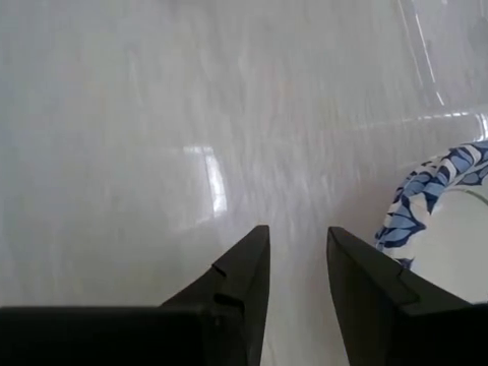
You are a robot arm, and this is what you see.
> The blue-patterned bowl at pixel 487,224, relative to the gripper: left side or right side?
Right
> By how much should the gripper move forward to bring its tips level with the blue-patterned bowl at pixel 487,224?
Around 0.11 m
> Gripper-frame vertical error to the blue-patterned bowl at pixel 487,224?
Down 0.05 m
